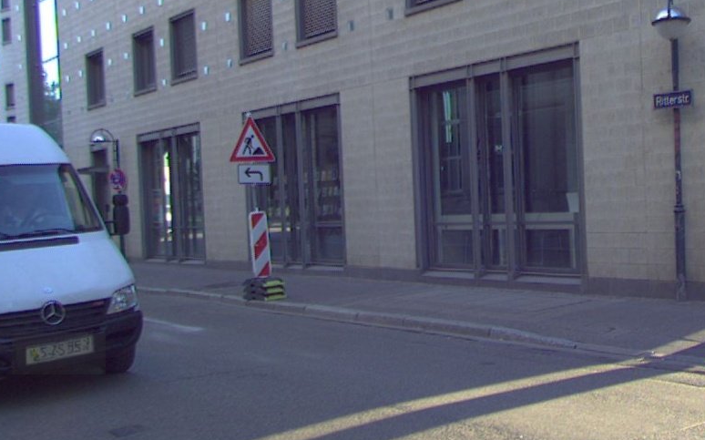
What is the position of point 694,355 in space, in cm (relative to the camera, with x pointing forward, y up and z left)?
(815, -123, -321)

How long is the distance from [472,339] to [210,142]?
1262cm

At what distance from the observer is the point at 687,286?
35.7 feet

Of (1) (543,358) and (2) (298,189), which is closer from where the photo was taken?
(1) (543,358)

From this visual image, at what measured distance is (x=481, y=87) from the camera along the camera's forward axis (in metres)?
14.3

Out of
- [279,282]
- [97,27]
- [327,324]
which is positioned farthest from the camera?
[97,27]

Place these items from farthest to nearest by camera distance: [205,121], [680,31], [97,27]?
1. [97,27]
2. [205,121]
3. [680,31]

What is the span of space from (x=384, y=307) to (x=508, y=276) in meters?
2.31

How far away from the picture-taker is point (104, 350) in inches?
320

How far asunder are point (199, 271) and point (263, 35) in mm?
5443

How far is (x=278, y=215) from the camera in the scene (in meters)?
20.2

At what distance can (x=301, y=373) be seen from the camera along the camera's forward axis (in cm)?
834

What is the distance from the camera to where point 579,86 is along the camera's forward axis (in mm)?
12436

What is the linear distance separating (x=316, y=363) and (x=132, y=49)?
1819 cm

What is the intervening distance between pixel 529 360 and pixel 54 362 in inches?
164

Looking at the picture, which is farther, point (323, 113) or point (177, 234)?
point (177, 234)

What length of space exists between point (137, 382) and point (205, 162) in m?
13.9

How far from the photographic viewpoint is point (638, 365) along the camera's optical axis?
314 inches

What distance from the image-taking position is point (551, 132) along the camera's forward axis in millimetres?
21903

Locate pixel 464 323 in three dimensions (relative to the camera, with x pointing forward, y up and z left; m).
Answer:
(10.80, -1.20, -1.37)

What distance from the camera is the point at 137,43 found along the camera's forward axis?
999 inches

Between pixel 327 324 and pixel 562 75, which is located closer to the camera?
pixel 327 324

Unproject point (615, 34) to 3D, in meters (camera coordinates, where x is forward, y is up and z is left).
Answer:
(11.80, 2.41, -3.54)
